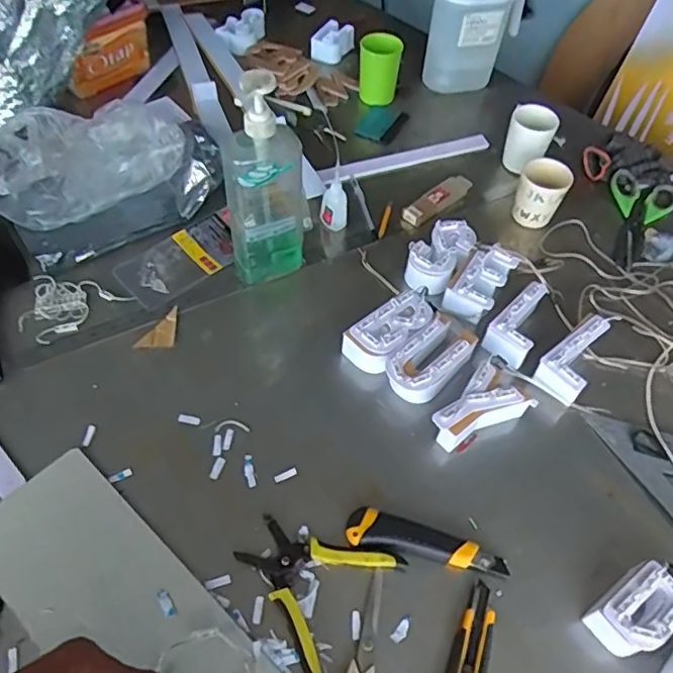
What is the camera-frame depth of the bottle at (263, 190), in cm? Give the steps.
Opposite edges: (253, 69), (273, 279)
True size across the line of sight ≈ 26.1 cm
Apparent size = √((273 − 253)² + (279 − 69)²) = 211 px
Focal length ≈ 590 px
Distance from the camera = focal length × true size ÷ apparent size = 590 × 26.1 ÷ 211 = 73.0 cm
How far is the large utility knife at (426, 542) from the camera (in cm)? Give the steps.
Opposite edges: (345, 526), (503, 558)
True size across the line of sight ≈ 16.8 cm
Apparent size = √((503 − 345)² + (558 − 526)²) = 161 px
Distance from the camera = focal length × true size ÷ apparent size = 590 × 16.8 ÷ 161 = 61.6 cm
